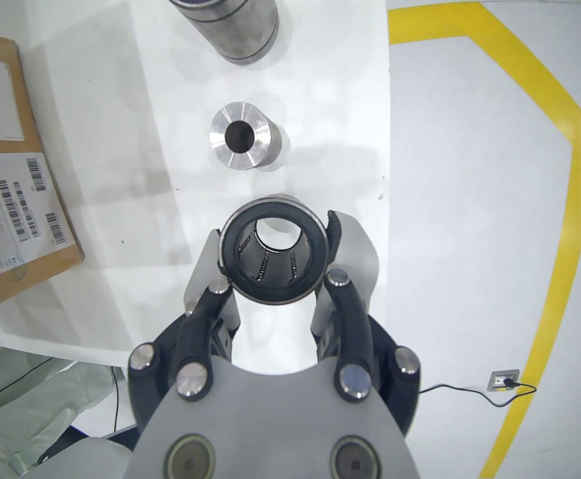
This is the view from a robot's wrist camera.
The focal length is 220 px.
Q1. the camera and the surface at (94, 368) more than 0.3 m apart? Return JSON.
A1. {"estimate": true}

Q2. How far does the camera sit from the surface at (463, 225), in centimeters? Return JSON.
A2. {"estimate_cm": 69.0}

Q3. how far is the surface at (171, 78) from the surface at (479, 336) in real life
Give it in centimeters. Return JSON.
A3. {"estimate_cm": 119.3}

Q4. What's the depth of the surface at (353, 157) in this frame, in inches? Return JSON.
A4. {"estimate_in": 6.5}

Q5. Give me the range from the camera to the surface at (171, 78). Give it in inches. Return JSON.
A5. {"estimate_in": 6.6}

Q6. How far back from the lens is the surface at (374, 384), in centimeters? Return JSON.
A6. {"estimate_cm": 6.6}

